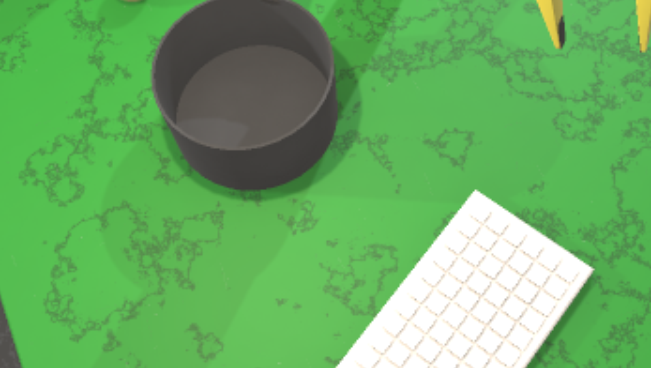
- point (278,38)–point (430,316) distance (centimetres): 32.5
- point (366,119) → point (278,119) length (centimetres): 8.8
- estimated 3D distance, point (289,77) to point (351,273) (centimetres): 21.6
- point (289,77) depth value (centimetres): 107.3
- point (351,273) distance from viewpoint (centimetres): 98.8
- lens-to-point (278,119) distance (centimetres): 105.4
